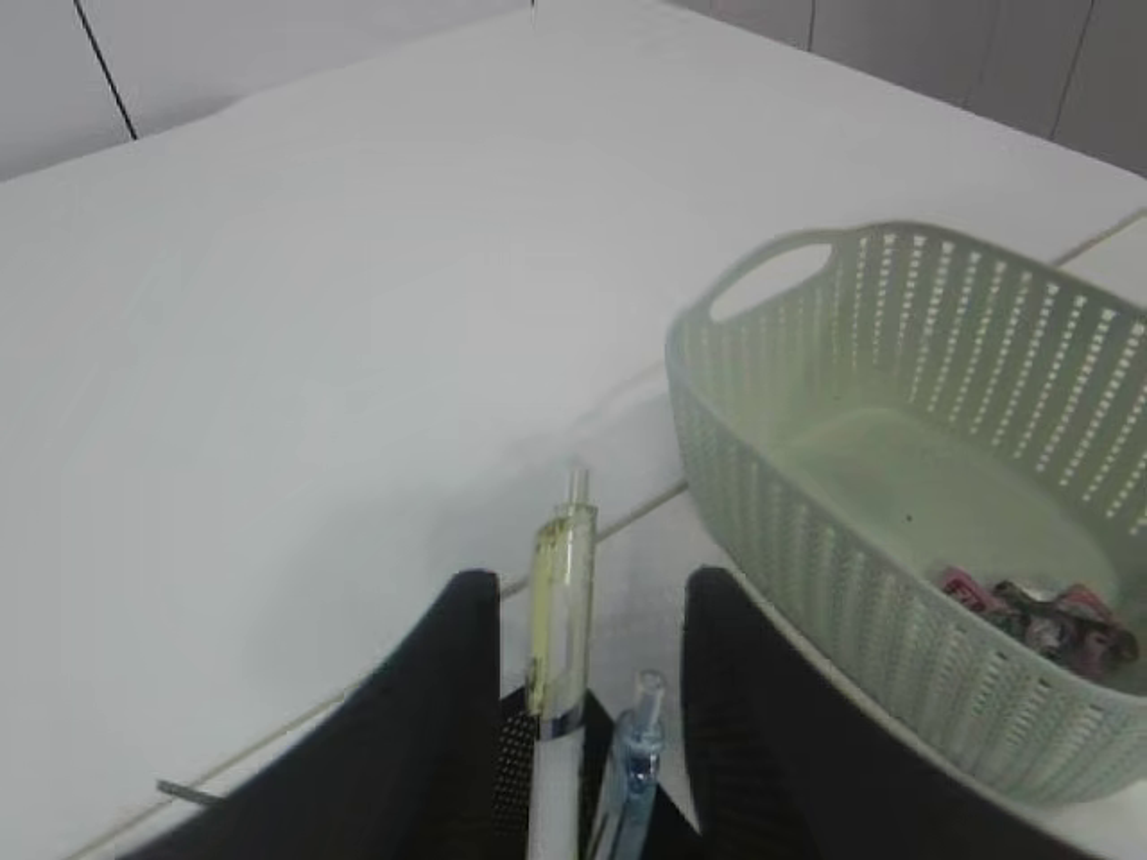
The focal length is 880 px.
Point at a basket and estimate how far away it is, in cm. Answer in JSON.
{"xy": [845, 536], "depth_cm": 26.3}
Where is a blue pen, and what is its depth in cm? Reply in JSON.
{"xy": [631, 735], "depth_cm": 19.0}
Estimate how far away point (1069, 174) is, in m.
0.58
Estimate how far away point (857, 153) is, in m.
0.63
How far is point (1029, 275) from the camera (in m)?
0.36
